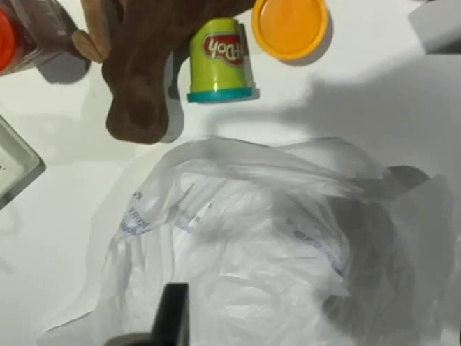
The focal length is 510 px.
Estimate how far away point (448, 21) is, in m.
0.39
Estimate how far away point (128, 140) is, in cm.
41.1
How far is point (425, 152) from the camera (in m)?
0.43
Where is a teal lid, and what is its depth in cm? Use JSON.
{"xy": [220, 96], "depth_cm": 38.4}
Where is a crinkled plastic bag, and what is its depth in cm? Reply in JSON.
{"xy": [256, 312], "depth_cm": 48.9}
